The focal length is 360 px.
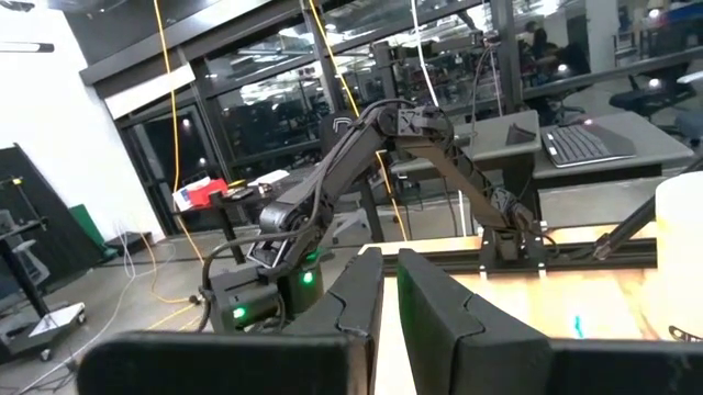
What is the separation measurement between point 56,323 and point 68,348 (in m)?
0.38

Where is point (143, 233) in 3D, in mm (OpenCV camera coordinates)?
(-2910, 441, 4857)

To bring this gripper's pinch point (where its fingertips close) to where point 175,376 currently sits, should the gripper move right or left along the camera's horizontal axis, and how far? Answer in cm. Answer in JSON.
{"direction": "left", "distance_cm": 2.9}

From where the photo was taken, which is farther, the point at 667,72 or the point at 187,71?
the point at 187,71

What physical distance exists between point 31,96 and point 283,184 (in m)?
3.37

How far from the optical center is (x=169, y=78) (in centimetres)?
403.2

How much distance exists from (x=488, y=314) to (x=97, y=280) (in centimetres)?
529.7

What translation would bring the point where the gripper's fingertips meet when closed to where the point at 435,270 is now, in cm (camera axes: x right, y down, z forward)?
(1.0, -0.2, -2.2)

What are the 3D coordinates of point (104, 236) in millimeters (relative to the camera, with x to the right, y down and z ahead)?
(-3177, 449, 4475)

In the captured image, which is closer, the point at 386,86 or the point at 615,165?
the point at 615,165

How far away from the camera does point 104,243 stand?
14.638ft

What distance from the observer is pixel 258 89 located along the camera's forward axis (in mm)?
3906

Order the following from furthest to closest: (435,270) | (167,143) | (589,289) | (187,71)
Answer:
(167,143), (187,71), (589,289), (435,270)

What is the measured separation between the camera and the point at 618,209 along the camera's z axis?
2.35 metres

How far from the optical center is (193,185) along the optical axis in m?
2.77

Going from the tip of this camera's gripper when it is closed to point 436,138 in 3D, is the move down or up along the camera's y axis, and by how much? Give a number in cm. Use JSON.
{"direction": "up", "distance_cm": 11.0}

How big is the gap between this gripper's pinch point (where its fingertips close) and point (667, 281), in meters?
0.50

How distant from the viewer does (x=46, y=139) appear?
154.76 inches

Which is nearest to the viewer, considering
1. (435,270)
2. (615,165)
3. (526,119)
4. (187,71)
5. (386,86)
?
(435,270)

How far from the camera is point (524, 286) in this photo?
0.66 metres

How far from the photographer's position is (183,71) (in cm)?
395.8

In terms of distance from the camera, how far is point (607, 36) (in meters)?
3.04

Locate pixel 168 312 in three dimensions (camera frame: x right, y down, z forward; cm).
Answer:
(-158.1, 94.3, 299.6)

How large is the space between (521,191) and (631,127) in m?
0.47

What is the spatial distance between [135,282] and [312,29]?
3.26 meters

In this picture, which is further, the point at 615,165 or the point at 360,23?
the point at 360,23

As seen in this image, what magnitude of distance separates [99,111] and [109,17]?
116.1 centimetres
